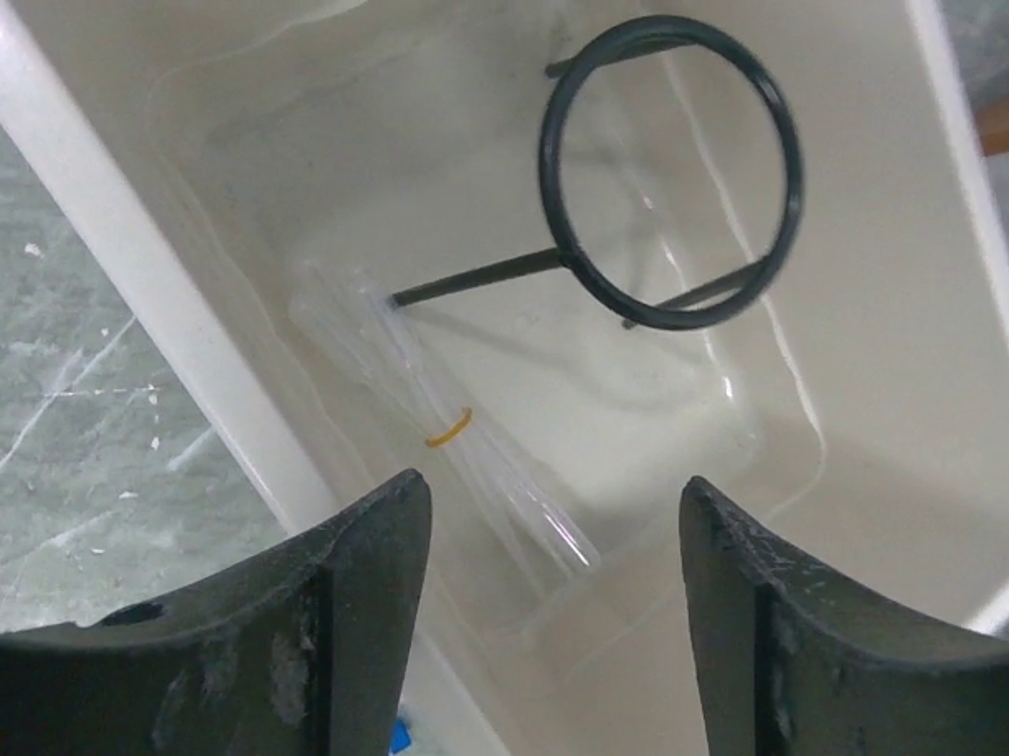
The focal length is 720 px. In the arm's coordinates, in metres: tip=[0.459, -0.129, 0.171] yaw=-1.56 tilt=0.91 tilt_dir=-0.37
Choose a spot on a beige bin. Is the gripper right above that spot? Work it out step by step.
Beige bin: pixel (256, 136)
Spot straight below the gripper: (403, 420)
Gap right in the picture ~ -0.053 m
Gap up in the picture ~ 0.106 m
Picture right, in the arm's axes = (cos(yaw), sin(yaw)) = (cos(-1.56), sin(-1.56)) = (0.011, -1.000)
Picture up, in the arm's axes = (-sin(yaw), cos(yaw)) = (1.000, 0.011)
Move = gap right * picture right + gap up * picture up = -0.053 * (0.011, -1.000) + 0.106 * (1.000, 0.011) = (0.105, 0.054) m
Goal = tip + move = (0.459, -0.129) + (0.105, 0.054) = (0.564, -0.075) m
Length of the move = sqrt(0.105**2 + 0.054**2) = 0.118 m
Lined up (within 0.02 m)? 0.118 >= 0.02, so no
